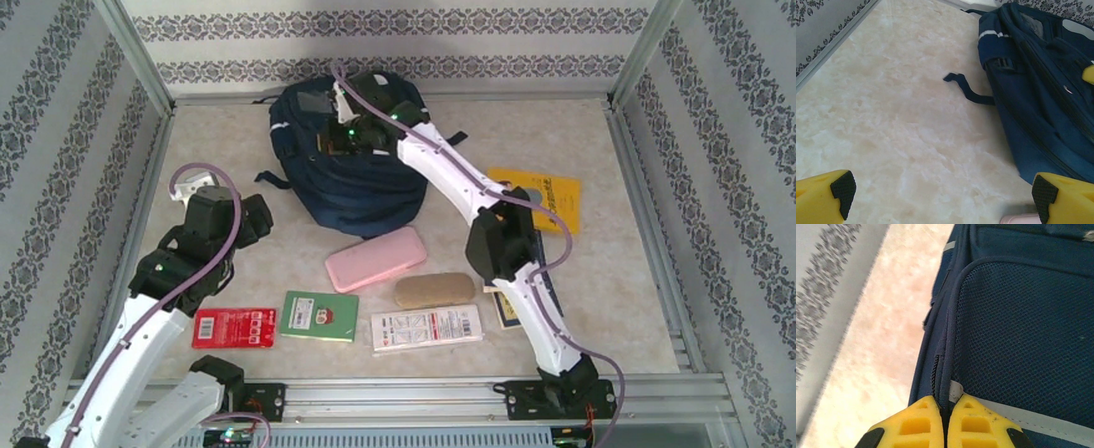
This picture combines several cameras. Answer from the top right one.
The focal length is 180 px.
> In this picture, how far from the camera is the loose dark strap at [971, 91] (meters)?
About 0.395 meters from the camera.
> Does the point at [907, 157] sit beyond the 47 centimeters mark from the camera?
no
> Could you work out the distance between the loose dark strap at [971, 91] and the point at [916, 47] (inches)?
Roughly 6.5 inches.
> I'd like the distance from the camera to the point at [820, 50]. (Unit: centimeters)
The point at [820, 50] sits about 41.3 centimeters away.
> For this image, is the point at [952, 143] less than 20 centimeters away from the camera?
no
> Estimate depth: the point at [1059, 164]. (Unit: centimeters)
Maybe 24.9 centimeters.
